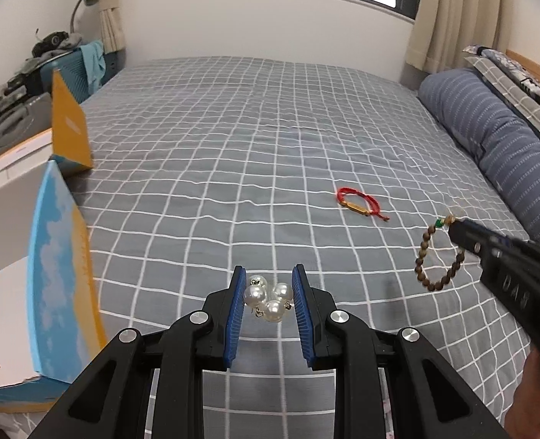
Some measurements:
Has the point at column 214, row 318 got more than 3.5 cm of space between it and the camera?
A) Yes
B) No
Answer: A) Yes
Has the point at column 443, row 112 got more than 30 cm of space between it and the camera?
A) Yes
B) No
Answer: A) Yes
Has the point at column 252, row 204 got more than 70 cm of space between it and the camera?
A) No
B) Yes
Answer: A) No
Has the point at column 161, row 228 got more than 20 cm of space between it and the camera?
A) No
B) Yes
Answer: B) Yes
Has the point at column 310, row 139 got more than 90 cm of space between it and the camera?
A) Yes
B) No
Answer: B) No
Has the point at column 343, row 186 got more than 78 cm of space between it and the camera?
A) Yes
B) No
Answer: B) No
